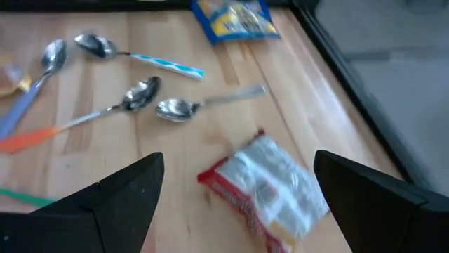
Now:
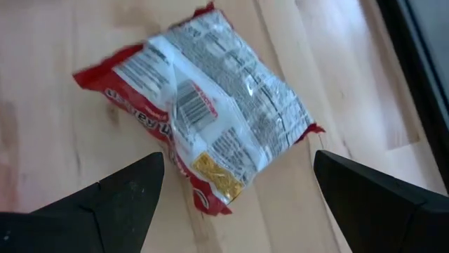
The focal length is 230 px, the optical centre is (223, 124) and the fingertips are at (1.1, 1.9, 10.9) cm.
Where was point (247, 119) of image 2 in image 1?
[296, 198]
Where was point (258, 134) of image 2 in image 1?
[304, 207]
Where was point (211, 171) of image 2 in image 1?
[279, 231]
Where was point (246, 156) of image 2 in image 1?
[298, 221]
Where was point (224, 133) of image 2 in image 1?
[284, 207]
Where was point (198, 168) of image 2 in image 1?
[272, 228]
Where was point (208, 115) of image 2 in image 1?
[274, 196]
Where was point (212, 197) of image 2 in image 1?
[281, 249]
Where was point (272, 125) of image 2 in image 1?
[311, 201]
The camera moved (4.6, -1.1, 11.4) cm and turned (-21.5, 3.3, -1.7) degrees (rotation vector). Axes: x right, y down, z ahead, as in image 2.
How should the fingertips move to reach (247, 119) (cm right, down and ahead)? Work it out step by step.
Same point in image 1: (296, 198)
Lens distortion: small
With the camera's turn undone = (296, 198) rotated by (21.5, -3.3, 1.7) degrees = (278, 111)
Shift in x = 278 - 247 = 31 px
Pixels from centre = 278 - 223 = 55 px
Depth = (focal length * move right - pixels from centre * move ahead) / shift = (230 * 4.6 - 55 * 11.4) / 31 = (1058 - 627) / 31 = 431 / 31 = 13.9 cm
Right of the camera = (x - centre x) * depth / focal length = (247 - 223) * 13.9 / 230 = 1.5 cm
Down from the camera = (y - centre y) * depth / focal length = (119 - 124) * 13.9 / 230 = -0.3 cm
From the fingertips = (right, down, depth) - fingertips = (1.5, -0.3, 13.9) - (1.1, 1.9, 10.9) = (0.4, -2.2, 3.0) cm
If I closed now, would that point be between the fingertips? no
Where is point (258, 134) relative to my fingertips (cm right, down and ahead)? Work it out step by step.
Same point in image 1: (304, 207)
Lens distortion: small
With the camera's turn undone = (304, 207) rotated by (21.5, -3.3, 1.7) degrees = (284, 119)
Shift in x = 284 - 258 = 26 px
Pixels from centre = 284 - 223 = 61 px
Depth = (focal length * move right - pixels from centre * move ahead) / shift = (230 * 4.6 - 61 * 11.4) / 26 = (1058 - 695.4) / 26 = 362.6 / 26 = 13.9 cm
Right of the camera = (x - centre x) * depth / focal length = (258 - 223) * 13.9 / 230 = 2.1 cm
Down from the camera = (y - centre y) * depth / focal length = (134 - 124) * 13.9 / 230 = 0.6 cm
From the fingertips = (right, down, depth) - fingertips = (2.1, 0.6, 13.9) - (1.1, 1.9, 10.9) = (1.0, -1.3, 3.0) cm
If I closed now, would that point be between the fingertips? no
